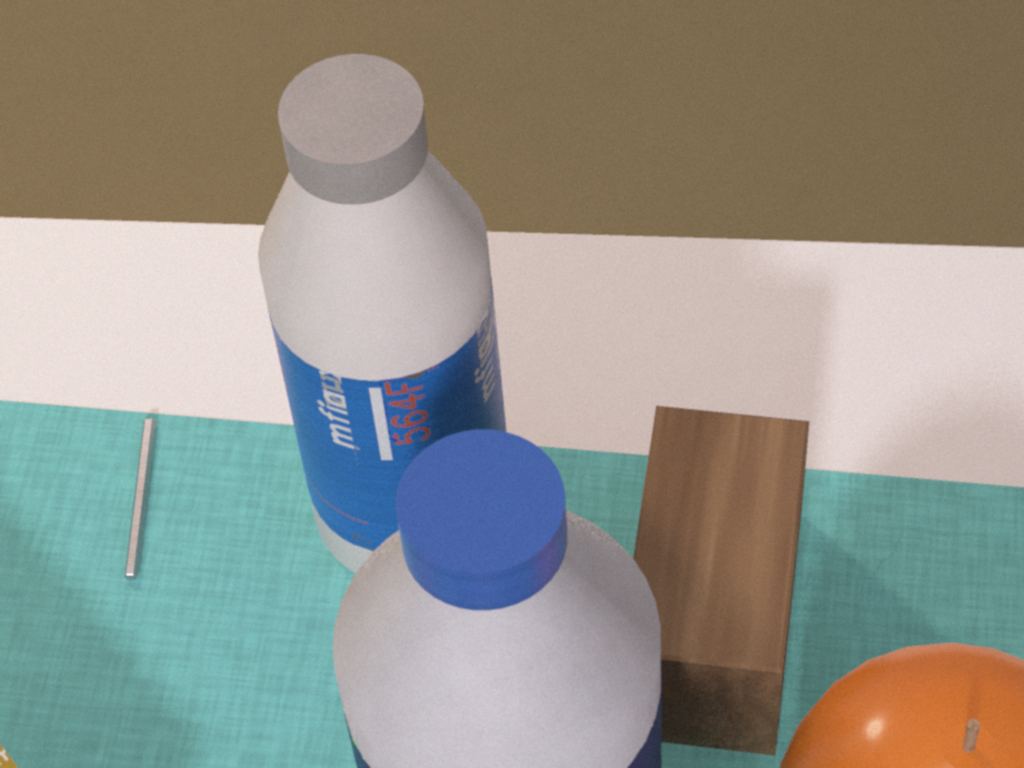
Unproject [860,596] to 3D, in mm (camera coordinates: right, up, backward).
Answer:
(86, -53, -600)

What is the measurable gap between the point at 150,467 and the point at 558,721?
0.704 feet

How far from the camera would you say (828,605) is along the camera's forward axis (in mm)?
599

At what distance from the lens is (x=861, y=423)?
0.63 m

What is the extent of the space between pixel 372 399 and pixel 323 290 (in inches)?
1.34

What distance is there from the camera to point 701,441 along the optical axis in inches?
22.73

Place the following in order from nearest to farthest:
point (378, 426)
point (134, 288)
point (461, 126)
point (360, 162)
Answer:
point (360, 162), point (378, 426), point (134, 288), point (461, 126)

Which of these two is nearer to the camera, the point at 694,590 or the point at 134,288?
the point at 694,590

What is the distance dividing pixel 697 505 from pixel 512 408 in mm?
86

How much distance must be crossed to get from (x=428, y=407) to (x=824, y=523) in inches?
4.78

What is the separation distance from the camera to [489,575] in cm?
42.0

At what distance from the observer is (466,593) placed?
1.395ft

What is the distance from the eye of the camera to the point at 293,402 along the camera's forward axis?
1.851 ft

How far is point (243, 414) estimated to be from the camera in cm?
64.1

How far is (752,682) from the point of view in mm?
547

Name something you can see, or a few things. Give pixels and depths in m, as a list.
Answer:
- bottle (374, 295): 0.516 m

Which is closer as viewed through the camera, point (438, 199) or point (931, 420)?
point (438, 199)

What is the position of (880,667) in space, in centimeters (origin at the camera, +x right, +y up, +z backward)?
(7.9, -6.1, -52.1)
